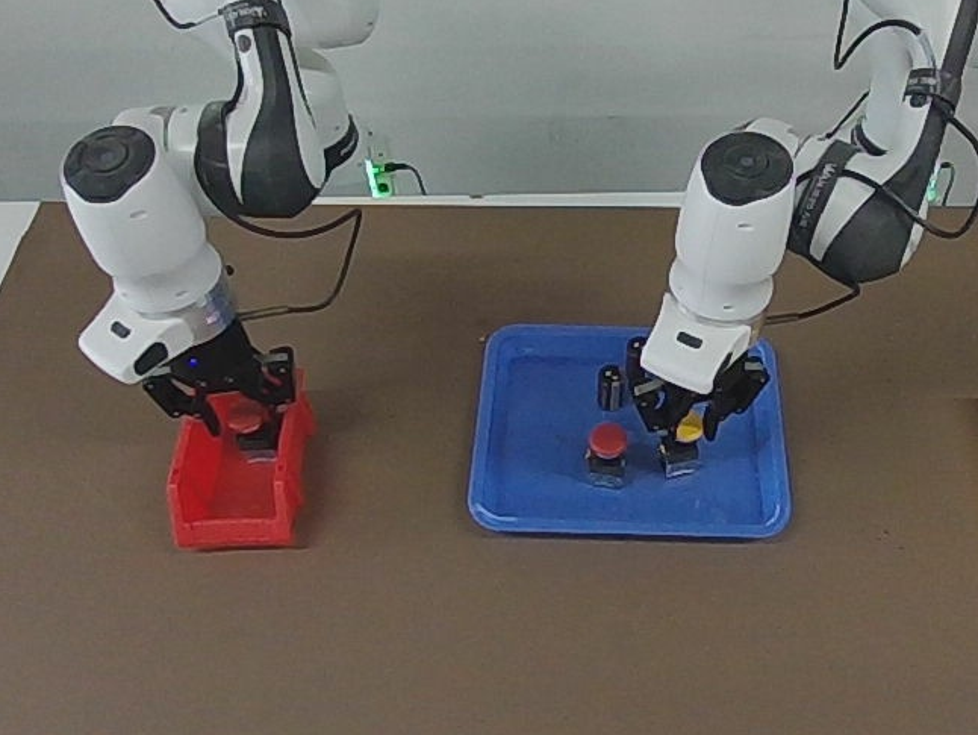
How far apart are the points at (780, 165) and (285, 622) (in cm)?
63.0
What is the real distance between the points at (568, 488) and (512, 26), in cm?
106.8
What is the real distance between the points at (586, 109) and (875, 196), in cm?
124.3
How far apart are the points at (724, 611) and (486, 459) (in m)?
0.29
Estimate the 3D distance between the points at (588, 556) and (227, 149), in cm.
50.7
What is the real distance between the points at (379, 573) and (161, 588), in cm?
21.4
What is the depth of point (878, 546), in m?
0.97
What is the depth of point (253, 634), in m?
0.90
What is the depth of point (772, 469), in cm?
99.6
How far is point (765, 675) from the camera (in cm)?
88.5
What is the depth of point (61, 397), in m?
1.05
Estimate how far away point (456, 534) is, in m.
0.97
